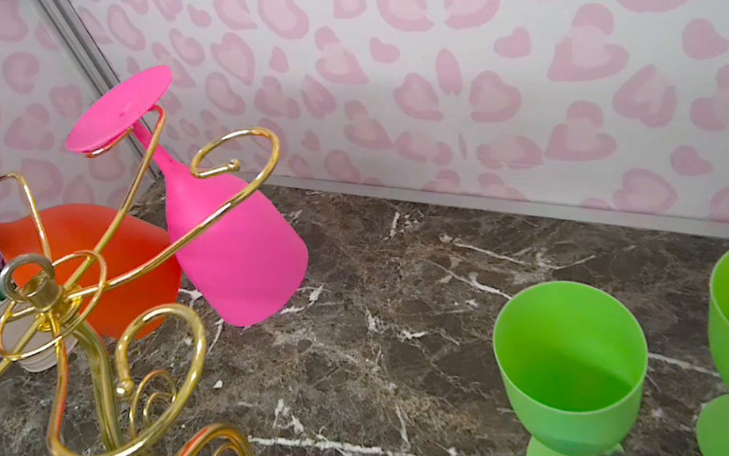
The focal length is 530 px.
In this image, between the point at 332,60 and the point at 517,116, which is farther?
the point at 332,60

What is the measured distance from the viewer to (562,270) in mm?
562

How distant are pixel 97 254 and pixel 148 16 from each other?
1.918 ft

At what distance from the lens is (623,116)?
53.4cm

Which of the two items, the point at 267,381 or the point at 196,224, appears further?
the point at 267,381

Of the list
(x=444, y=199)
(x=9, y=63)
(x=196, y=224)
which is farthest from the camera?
(x=9, y=63)

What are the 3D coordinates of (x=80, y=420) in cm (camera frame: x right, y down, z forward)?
(-33.0, 20.7, 61.4)

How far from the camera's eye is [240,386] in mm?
582

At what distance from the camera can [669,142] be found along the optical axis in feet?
1.75

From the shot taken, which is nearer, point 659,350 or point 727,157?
point 659,350

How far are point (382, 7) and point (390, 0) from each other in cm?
1.3

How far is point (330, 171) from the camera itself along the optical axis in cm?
78.4

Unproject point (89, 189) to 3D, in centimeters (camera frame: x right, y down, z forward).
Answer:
(-47.2, -6.2, 87.7)

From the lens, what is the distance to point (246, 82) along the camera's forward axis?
728 millimetres

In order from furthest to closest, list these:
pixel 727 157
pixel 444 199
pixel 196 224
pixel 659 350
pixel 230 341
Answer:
pixel 444 199, pixel 230 341, pixel 727 157, pixel 659 350, pixel 196 224

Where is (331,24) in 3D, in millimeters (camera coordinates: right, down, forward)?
(-40, -222, 603)

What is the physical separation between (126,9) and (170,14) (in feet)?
0.28

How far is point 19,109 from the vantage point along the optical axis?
0.76 meters

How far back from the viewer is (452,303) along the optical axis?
573 millimetres

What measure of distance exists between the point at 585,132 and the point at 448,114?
0.479 ft

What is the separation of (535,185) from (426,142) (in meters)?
0.14

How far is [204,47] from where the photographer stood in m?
0.72

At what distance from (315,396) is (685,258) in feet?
1.24
